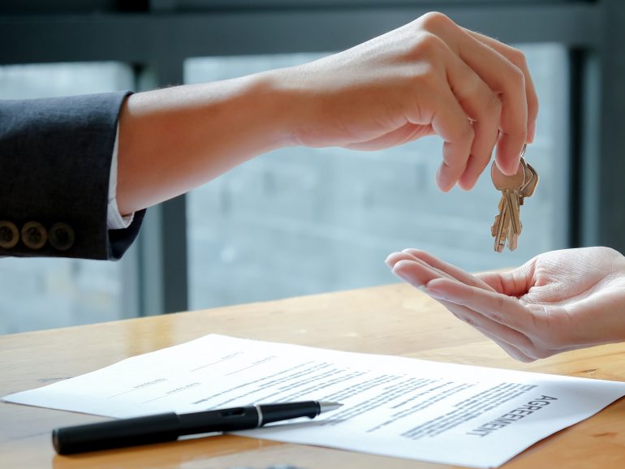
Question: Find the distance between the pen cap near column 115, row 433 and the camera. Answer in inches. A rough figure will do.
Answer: 33 inches, roughly.

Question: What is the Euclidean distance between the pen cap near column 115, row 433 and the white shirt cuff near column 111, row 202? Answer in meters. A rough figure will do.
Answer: Looks like 0.18 meters.

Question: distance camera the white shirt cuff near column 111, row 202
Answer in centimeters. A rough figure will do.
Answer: 97 centimeters, roughly.

